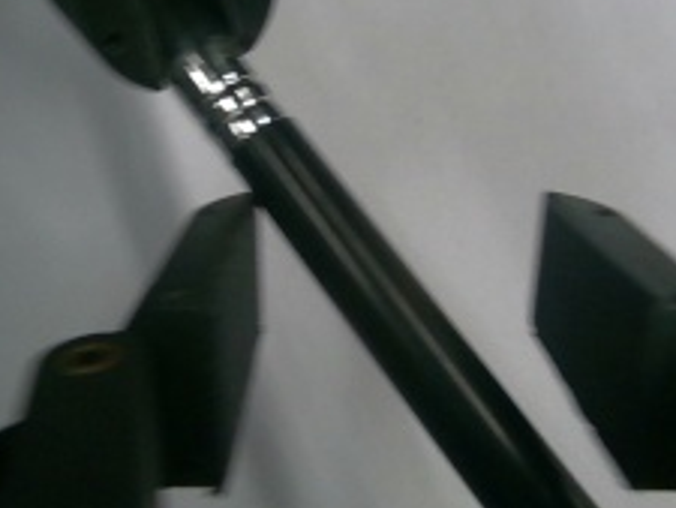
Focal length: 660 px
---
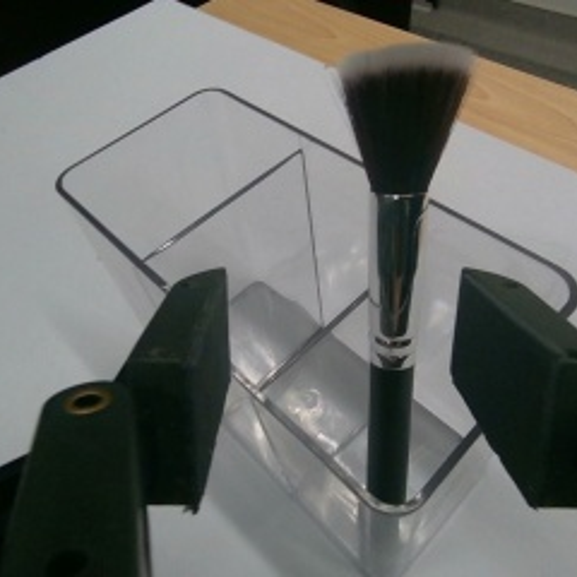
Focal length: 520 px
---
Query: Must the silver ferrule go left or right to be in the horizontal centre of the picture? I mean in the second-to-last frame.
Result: Right
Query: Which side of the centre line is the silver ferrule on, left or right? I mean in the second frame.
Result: Right
